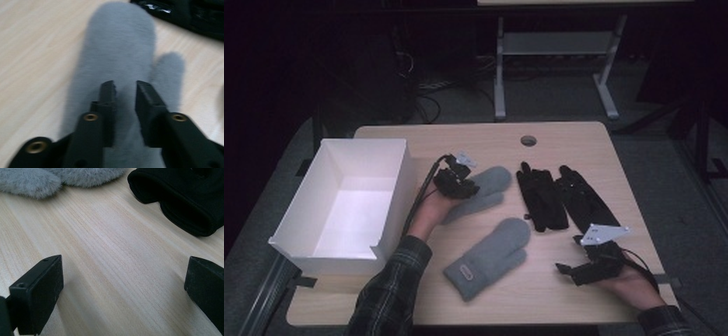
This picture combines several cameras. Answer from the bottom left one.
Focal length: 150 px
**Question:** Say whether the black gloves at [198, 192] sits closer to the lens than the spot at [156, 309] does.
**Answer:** no

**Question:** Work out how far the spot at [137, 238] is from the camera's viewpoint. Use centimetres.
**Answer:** 12.1 cm

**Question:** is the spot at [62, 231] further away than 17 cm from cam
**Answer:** no

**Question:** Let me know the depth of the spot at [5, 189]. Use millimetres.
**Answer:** 133 mm

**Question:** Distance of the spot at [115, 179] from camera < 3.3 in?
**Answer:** no

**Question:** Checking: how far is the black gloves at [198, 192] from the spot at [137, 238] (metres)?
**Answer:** 0.064 m

